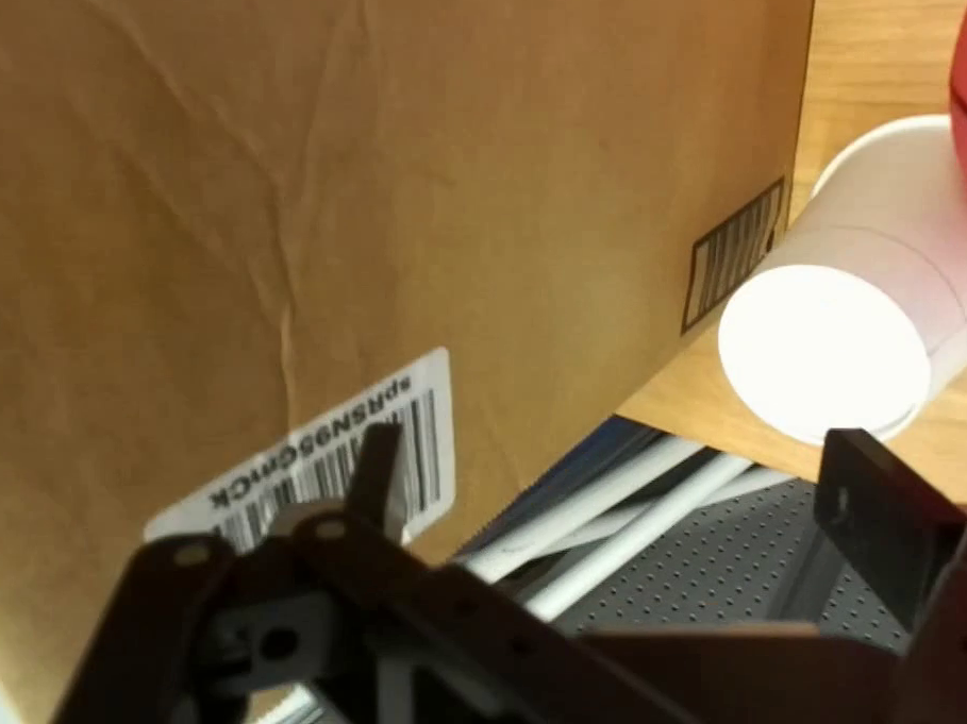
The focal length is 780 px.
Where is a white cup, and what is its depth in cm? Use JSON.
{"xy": [890, 286], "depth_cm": 21.2}
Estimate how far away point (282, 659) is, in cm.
11.4
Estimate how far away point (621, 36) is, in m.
0.21
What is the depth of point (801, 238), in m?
0.23
